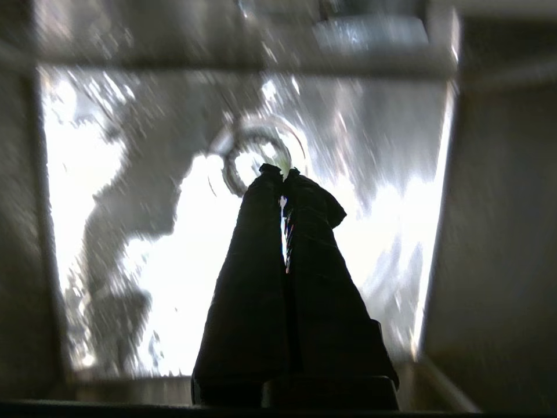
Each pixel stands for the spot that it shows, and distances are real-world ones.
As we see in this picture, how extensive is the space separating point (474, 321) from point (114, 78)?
486 millimetres

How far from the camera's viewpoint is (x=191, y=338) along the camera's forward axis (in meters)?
0.49

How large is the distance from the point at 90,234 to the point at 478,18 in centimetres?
43.4

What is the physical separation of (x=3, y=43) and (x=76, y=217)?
0.20 m

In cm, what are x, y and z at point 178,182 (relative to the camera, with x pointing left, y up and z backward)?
(12.0, 3.2, -44.6)

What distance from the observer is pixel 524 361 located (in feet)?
1.27

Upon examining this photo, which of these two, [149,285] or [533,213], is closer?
[533,213]

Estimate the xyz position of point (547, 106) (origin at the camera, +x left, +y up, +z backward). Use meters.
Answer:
(-0.234, 0.089, -0.354)

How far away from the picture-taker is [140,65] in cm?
39.6

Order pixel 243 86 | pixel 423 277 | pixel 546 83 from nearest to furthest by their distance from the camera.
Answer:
1. pixel 546 83
2. pixel 243 86
3. pixel 423 277

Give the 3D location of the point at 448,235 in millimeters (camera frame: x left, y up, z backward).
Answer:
(-205, -33, -480)

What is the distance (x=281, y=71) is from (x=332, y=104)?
0.241ft

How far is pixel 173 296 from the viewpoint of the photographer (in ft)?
1.57

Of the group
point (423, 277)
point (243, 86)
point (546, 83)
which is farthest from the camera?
point (423, 277)

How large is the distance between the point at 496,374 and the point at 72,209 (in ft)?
1.66

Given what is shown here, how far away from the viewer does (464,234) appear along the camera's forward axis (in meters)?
0.45

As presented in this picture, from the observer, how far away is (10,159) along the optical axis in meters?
0.35

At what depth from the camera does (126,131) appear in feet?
1.38

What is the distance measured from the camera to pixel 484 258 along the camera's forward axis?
1.405 feet

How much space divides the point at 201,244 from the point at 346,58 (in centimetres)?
27.2

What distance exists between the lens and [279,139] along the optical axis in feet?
1.49

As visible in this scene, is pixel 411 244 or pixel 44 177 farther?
pixel 411 244
